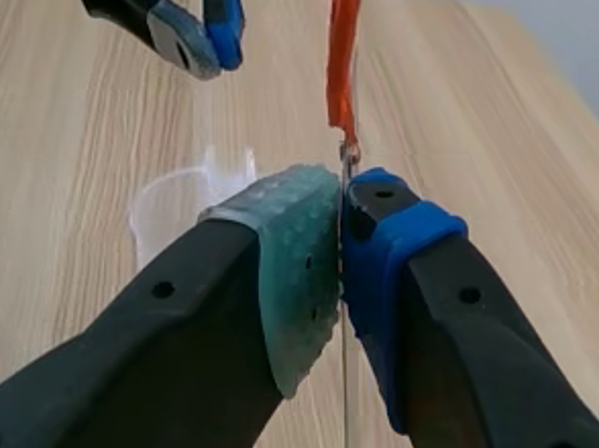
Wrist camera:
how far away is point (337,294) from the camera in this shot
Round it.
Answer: Approx. 5 inches
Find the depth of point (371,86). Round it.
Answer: Approx. 29 inches
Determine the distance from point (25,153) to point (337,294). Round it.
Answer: Approx. 20 inches
